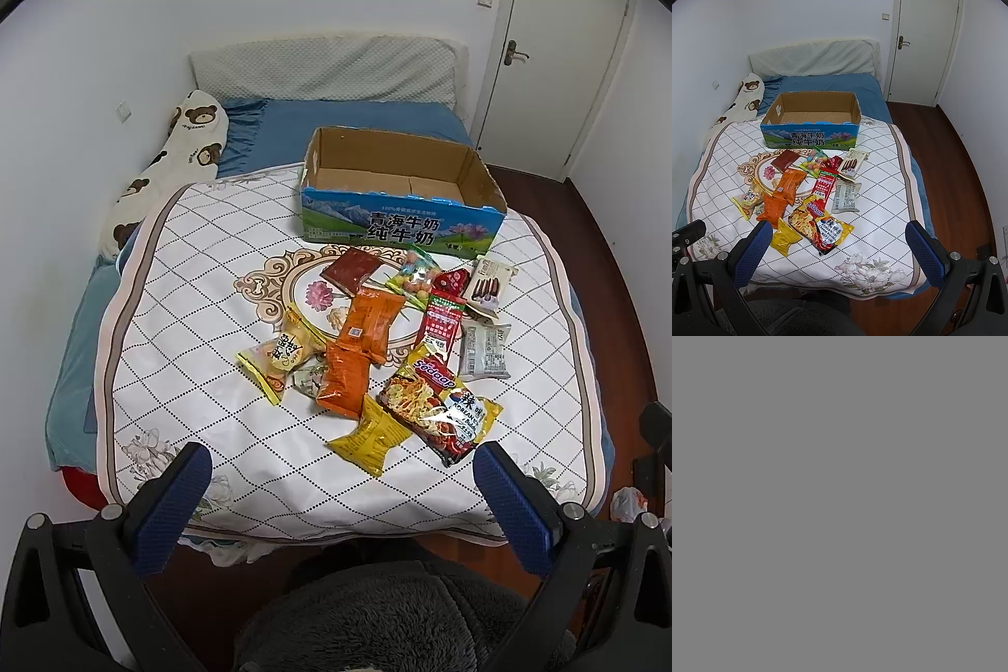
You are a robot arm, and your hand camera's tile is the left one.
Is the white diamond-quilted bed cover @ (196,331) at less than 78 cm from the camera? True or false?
True
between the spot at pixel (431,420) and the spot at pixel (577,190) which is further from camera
spot at pixel (577,190)
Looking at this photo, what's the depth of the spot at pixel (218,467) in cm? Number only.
31.9
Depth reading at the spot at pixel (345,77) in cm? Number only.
127.6
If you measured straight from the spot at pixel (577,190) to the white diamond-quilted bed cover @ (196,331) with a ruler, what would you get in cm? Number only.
254.3
